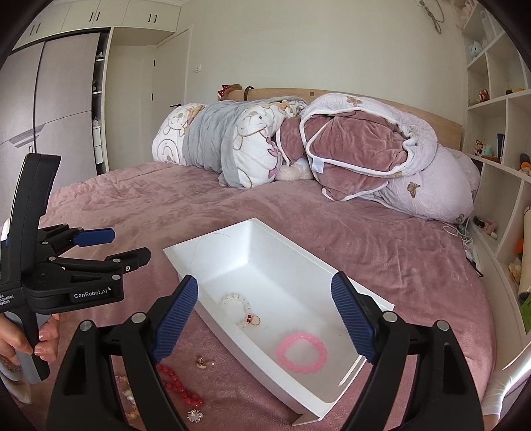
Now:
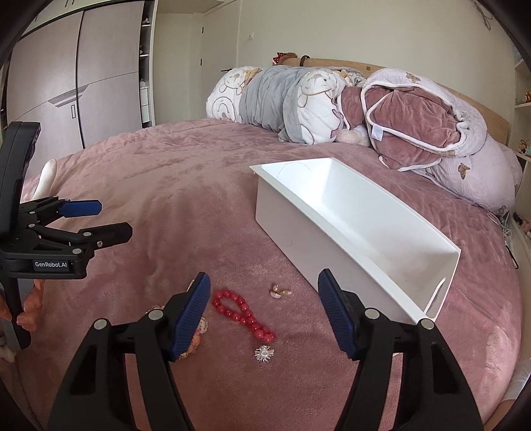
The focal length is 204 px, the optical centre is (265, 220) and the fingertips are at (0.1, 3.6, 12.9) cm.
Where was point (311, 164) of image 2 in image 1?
[231, 231]
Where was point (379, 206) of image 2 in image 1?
[299, 268]
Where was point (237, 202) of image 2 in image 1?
[164, 275]
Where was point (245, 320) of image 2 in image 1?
[177, 389]
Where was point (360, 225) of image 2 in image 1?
[289, 283]
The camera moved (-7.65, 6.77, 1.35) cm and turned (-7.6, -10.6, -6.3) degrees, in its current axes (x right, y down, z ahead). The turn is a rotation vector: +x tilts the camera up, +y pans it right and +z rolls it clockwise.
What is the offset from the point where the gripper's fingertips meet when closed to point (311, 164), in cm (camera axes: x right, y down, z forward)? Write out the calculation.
Same point in image 1: (231, 231)
Lens distortion: too large to triangulate
Depth by eye ≈ 34.3 cm
Right of the camera ≈ 8.2 cm
Down from the camera ≈ -9.8 cm
From the fingertips = (right, down, depth) − fingertips = (8.2, -9.8, 34.3) − (0.1, 3.6, 12.9) = (8.1, -13.4, 21.4) cm
Would closing now pinch that exact spot? no
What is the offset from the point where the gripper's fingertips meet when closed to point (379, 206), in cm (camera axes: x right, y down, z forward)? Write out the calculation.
Same point in image 1: (299, 268)
Lens distortion: too large to triangulate
Depth by eye ≈ 29.5 cm
Right of the camera ≈ 18.5 cm
Down from the camera ≈ -2.3 cm
From the fingertips = (right, down, depth) − fingertips = (18.5, -2.3, 29.5) − (0.1, 3.6, 12.9) = (18.4, -5.9, 16.6) cm
Would closing now pinch that exact spot? no
